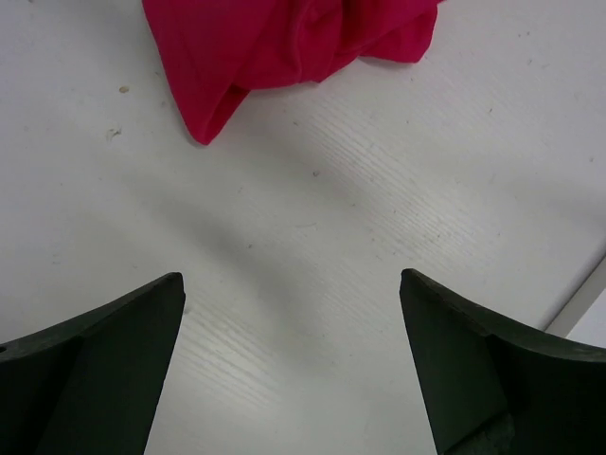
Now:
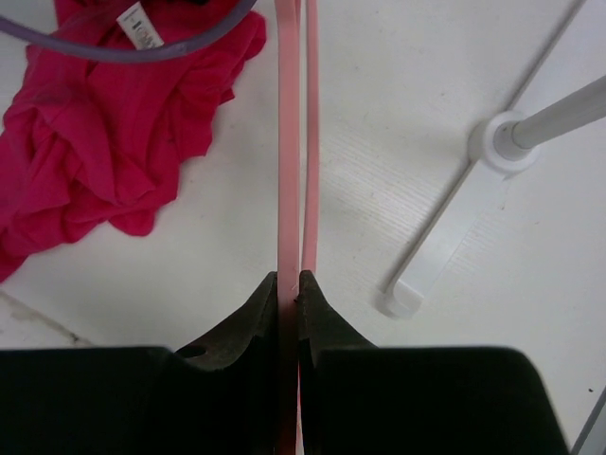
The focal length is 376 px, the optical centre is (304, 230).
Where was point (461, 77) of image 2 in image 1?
out of view
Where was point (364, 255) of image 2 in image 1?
hidden
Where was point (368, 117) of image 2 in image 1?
[497, 179]
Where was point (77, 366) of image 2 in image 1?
on the gripper
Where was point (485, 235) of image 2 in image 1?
out of view
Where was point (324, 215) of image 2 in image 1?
hidden
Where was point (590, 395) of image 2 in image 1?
out of view
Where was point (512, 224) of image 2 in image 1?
out of view
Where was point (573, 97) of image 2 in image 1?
out of view
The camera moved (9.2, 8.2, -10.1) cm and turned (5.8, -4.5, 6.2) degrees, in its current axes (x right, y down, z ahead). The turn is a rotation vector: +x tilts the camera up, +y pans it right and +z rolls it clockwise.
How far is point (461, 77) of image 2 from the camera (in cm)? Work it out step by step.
Same point in image 1: out of view, so can't triangulate
Depth by eye ≈ 36.0 cm
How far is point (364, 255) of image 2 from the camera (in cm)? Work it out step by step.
Same point in image 1: hidden, so can't triangulate
Depth by eye ≈ 35.3 cm
